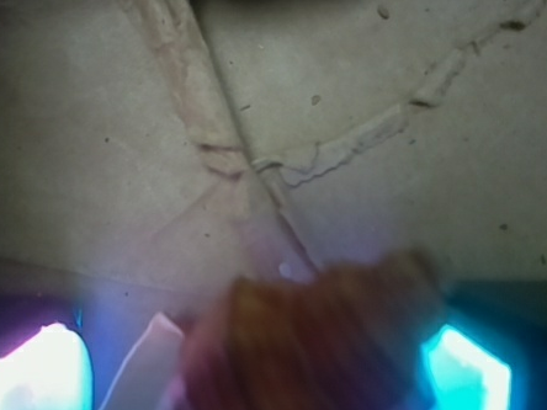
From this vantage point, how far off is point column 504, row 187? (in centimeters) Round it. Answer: About 7 cm
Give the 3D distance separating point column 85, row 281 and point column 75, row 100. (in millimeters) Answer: About 28 mm
